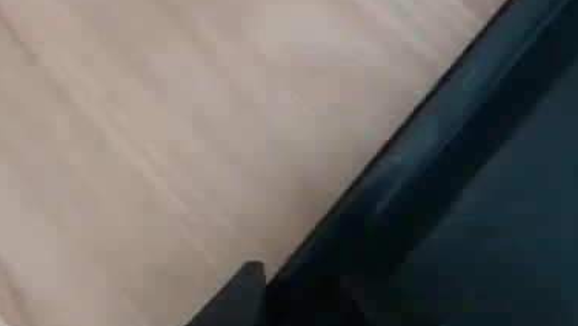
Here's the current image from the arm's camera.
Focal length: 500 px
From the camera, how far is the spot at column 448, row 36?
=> Its depth is about 4.6 inches.
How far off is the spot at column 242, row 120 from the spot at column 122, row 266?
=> Around 1.8 inches, point to point.
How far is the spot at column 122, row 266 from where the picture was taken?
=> It's roughly 4.6 inches from the lens.
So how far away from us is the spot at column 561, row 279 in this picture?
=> Maybe 4.7 inches.
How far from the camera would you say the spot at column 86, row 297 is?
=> Maybe 4.6 inches.
